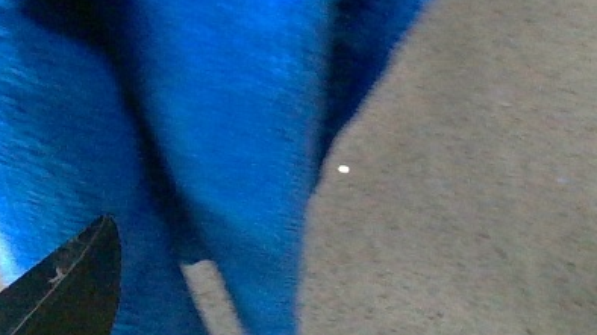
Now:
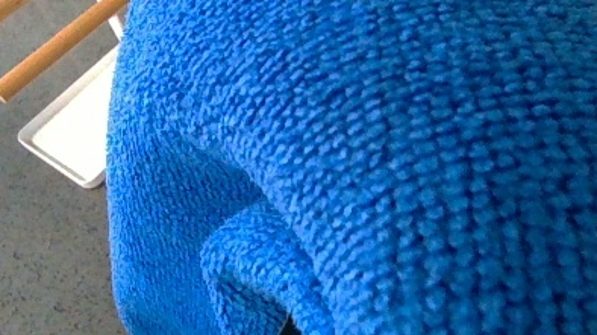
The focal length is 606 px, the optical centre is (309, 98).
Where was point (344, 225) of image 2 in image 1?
moved
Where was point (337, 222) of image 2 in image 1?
moved
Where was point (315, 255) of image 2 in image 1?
moved
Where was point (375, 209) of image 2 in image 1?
moved
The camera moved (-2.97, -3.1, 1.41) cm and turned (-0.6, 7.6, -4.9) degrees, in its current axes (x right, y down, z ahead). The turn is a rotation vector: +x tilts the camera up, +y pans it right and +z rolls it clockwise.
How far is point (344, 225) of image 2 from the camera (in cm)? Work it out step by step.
In image 1: it moved, so can't triangulate
Depth ≈ 6.2 cm
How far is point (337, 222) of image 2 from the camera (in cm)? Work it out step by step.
In image 1: it moved, so can't triangulate
Depth ≈ 6.2 cm
